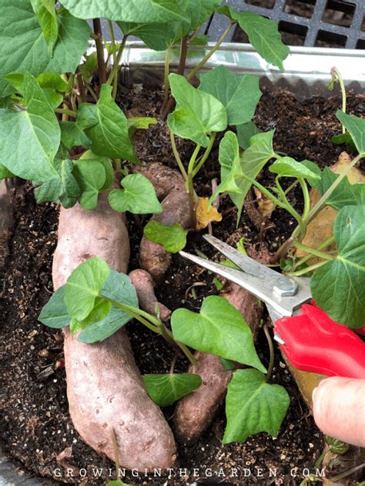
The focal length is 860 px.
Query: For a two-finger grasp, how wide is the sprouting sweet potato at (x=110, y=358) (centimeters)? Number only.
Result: 4.5
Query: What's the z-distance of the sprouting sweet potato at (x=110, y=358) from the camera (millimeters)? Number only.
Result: 595
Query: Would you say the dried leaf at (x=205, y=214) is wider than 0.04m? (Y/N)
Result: N.
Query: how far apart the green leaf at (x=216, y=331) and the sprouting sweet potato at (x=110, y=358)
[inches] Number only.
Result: 3.5
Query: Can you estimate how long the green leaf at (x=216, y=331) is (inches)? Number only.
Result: 2.7
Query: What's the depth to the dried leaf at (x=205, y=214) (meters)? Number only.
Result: 0.649
